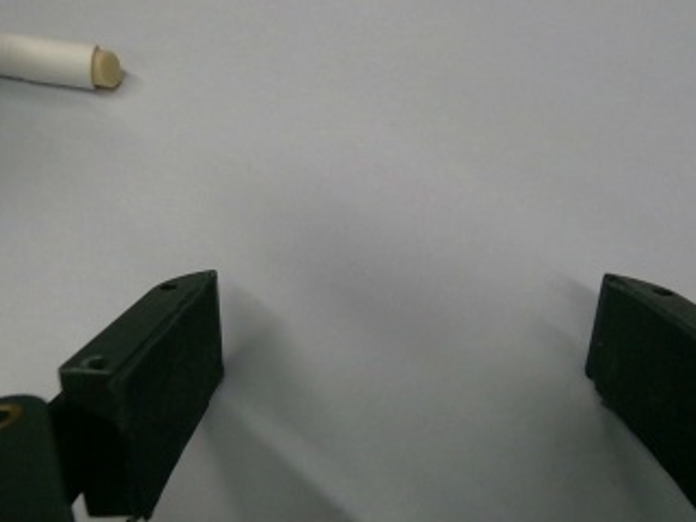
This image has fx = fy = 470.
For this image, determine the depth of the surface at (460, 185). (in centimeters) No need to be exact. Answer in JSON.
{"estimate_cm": 12}
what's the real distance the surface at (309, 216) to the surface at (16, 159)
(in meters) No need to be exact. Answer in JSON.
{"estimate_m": 0.08}
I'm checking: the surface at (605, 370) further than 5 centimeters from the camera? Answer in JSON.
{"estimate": true}
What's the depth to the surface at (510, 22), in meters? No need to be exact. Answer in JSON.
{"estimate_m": 0.16}
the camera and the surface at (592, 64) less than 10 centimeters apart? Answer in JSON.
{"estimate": false}
